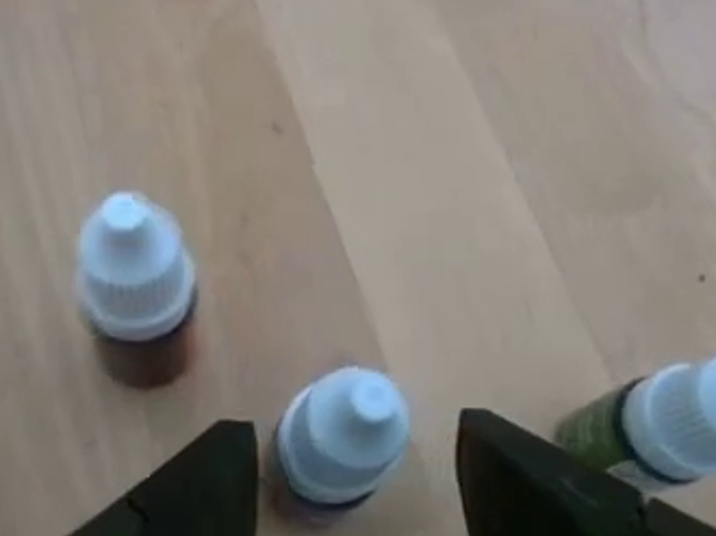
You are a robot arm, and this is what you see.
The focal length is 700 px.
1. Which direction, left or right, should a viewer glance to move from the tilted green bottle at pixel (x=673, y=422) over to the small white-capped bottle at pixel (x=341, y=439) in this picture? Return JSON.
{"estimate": "left"}
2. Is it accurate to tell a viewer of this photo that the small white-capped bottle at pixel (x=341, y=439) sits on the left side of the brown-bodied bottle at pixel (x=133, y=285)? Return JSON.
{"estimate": "no"}
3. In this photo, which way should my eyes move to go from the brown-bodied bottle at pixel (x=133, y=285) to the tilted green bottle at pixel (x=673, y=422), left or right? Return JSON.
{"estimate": "right"}
